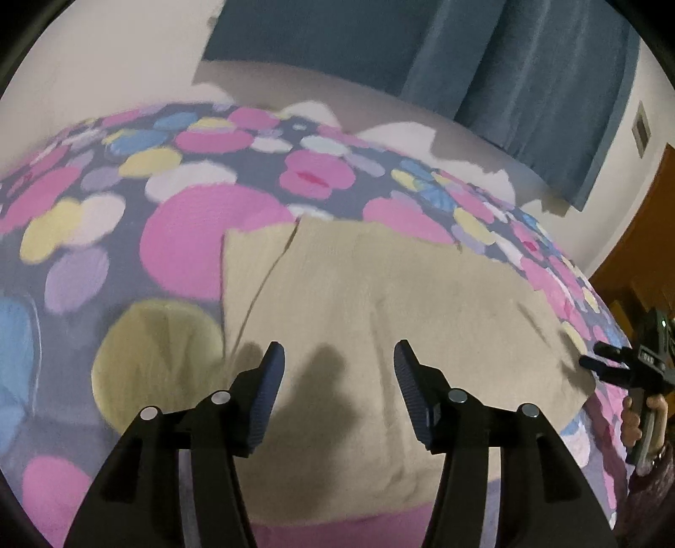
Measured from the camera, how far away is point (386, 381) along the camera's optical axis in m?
0.170

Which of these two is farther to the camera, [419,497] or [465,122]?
[465,122]

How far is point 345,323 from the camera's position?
0.649 feet

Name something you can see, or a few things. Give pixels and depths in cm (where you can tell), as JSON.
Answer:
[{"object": "flower-patterned bedspread", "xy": [190, 236], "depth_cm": 20.6}, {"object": "brown wooden door", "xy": [641, 236]}, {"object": "beige knitted sweater", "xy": [380, 304], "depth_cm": 22.6}]

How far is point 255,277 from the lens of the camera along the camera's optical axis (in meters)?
0.198

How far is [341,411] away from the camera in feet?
0.469

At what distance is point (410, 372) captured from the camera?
0.095 m

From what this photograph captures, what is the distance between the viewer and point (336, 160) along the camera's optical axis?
1.447ft

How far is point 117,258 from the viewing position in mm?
162

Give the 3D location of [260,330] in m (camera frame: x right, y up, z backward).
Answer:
(-0.052, -0.033, -0.167)

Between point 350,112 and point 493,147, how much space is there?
0.520 m

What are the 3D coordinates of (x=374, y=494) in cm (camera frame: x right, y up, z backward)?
(2.0, -11.7, -10.5)

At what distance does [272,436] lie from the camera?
4.62 inches

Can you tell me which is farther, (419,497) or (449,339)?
(449,339)

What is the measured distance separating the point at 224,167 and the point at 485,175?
86.9cm

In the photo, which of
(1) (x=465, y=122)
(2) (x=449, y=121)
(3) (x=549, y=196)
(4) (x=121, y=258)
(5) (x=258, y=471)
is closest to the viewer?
(5) (x=258, y=471)

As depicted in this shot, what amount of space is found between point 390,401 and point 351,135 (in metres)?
0.681

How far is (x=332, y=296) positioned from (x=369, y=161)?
1.274ft
